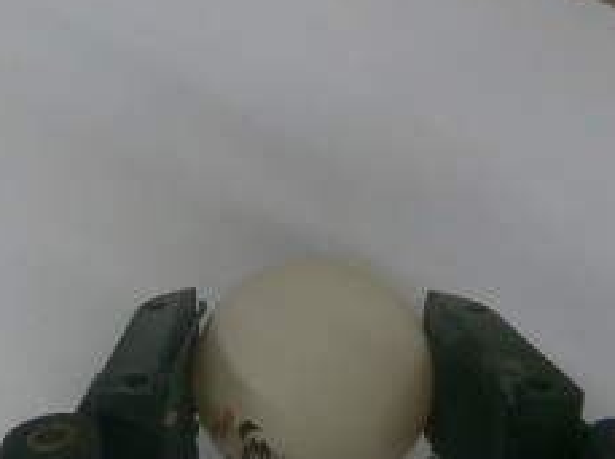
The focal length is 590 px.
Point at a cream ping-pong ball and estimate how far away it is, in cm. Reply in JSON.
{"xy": [312, 382], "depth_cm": 8.1}
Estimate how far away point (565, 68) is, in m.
0.183
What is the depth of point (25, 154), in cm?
16.8
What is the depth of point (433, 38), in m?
0.185
